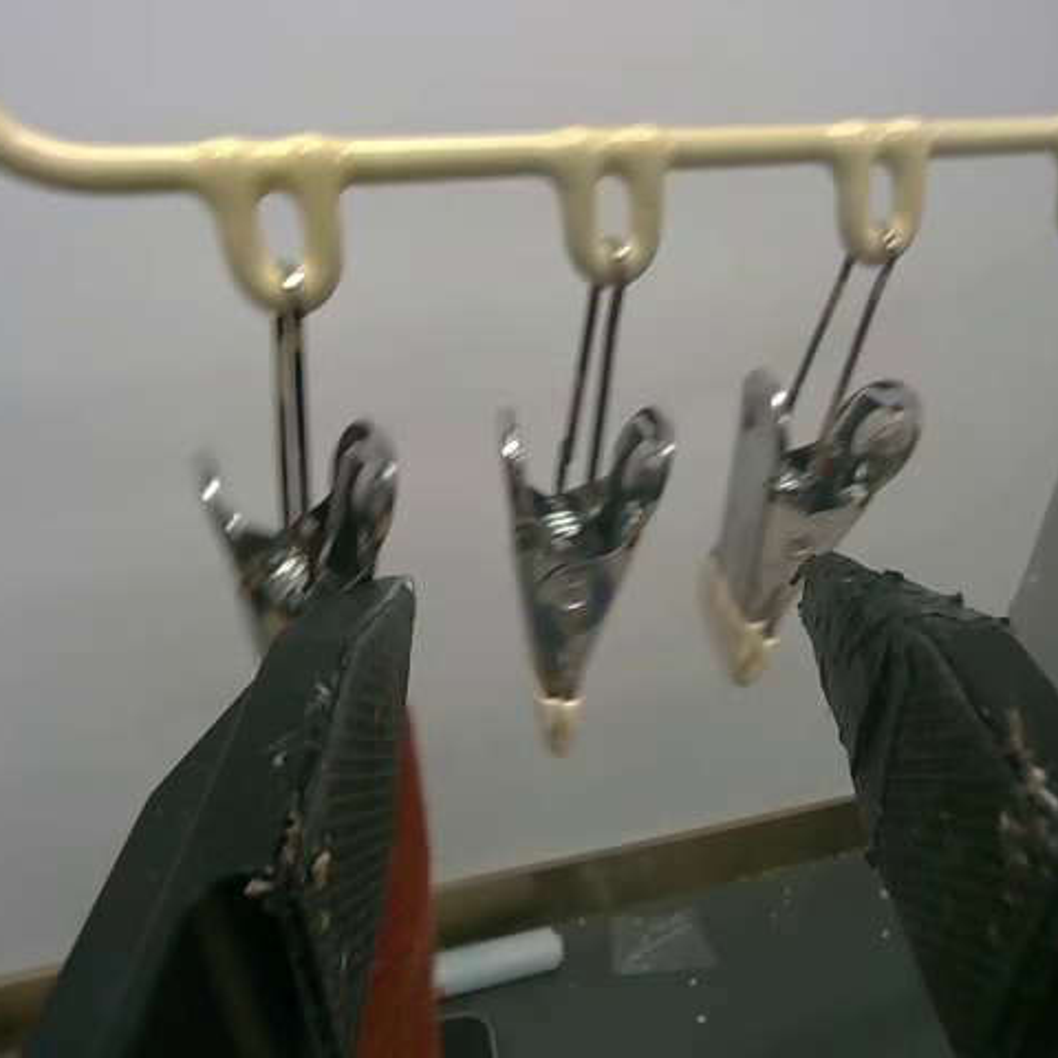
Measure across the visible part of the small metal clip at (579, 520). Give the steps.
True span ≈ 3.2 cm
Edge pixels: (512, 529), (652, 511)
Span in the image = √((652 − 512)² + (529 − 511)²) = 141 px
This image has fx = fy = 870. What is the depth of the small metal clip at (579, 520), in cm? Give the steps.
Distance from the camera = focal length × true span / span in the image = 870 × 3.2 / 141 = 19.7 cm
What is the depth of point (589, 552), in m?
0.191
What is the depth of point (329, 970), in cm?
6.6
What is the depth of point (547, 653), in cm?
21.2
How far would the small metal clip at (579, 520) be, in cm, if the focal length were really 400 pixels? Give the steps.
Distance from the camera = focal length × true span / span in the image = 400 × 3.2 / 141 = 9.1 cm
